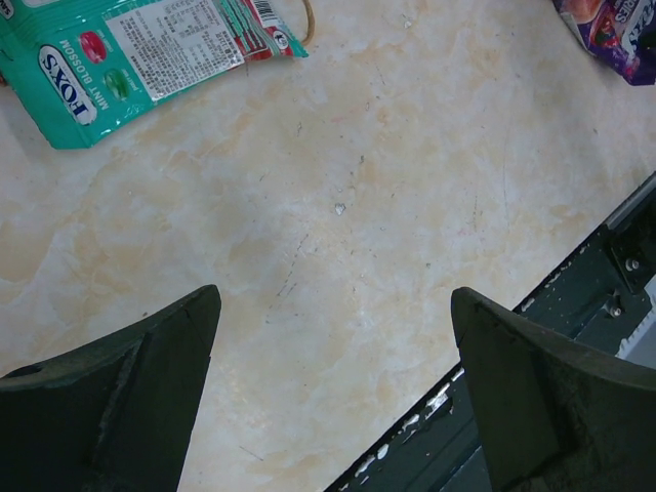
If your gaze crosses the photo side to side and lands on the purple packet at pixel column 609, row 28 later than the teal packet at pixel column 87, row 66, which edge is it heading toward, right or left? right
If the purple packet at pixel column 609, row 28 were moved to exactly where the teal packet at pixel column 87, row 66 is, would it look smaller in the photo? no
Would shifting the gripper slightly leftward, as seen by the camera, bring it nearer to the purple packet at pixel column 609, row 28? no
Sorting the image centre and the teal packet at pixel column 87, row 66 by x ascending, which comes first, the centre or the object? the object
